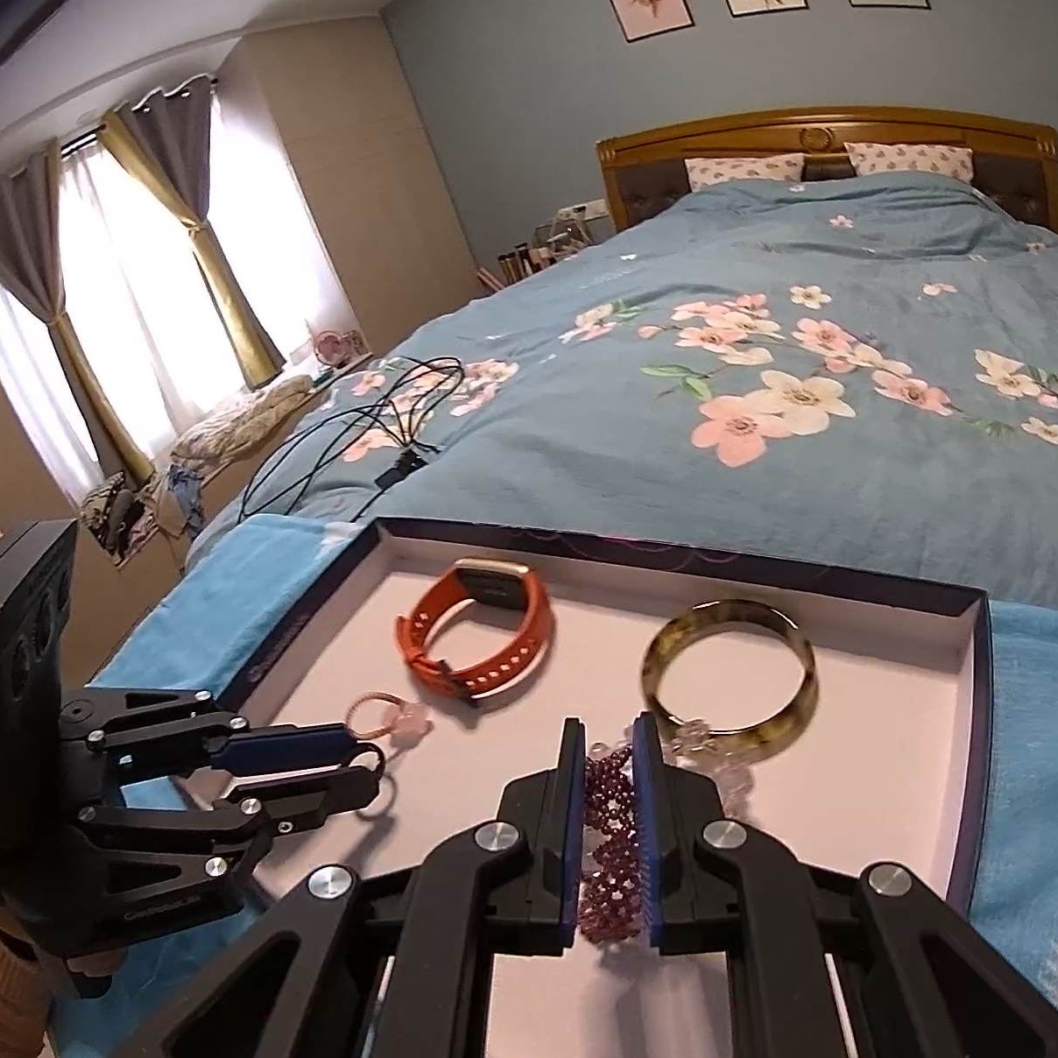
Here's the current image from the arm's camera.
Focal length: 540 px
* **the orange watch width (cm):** 6
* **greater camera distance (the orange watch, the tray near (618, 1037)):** orange watch
